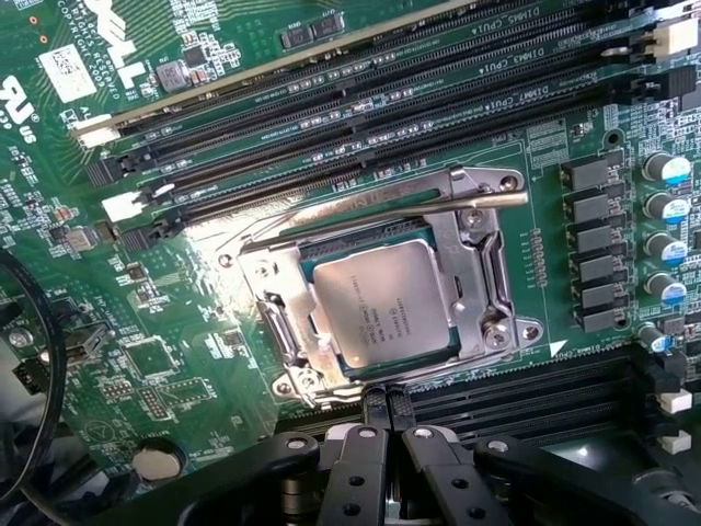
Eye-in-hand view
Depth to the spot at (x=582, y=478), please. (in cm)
8.1 cm

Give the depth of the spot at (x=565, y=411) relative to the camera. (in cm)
16.5 cm

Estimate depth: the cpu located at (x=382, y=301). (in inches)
5.6 in

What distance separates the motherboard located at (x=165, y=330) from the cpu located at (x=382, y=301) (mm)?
82 mm

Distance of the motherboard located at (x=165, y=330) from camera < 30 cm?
yes

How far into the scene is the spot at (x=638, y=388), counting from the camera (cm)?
15.4 cm

